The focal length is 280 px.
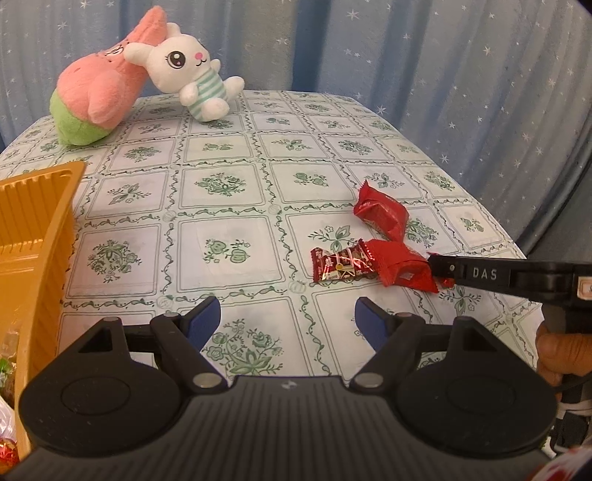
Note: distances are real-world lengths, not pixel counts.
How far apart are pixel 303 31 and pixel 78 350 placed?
0.718 meters

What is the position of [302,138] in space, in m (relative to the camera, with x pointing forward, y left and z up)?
(0.386, -0.020, 0.140)

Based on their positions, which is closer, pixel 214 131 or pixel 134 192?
pixel 134 192

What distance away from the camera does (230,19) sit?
1.682 feet

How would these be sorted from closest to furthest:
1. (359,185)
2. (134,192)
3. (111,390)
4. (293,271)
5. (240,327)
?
(111,390) < (240,327) < (293,271) < (134,192) < (359,185)

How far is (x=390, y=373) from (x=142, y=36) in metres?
0.471

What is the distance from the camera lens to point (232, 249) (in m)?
0.226

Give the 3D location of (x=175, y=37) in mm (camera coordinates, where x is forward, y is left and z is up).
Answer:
(314, 170, 297)

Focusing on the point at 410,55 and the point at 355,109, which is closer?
the point at 355,109

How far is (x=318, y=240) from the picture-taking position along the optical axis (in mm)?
246

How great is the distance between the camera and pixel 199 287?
19.7 centimetres

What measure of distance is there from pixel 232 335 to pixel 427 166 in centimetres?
37.6

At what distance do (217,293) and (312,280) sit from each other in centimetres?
7.4

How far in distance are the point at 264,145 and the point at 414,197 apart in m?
0.206

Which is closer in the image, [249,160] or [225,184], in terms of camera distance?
[225,184]

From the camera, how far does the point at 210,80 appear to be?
0.363 m

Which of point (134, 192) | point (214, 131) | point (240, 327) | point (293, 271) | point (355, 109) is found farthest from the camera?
point (355, 109)

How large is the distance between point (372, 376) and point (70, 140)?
44.2 cm

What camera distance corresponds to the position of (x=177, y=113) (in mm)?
415

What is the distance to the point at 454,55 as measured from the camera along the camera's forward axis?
53.0cm

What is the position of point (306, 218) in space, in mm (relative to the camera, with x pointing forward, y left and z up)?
(265, -18, 15)

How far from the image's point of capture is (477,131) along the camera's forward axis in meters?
0.634

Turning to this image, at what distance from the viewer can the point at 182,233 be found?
231 millimetres
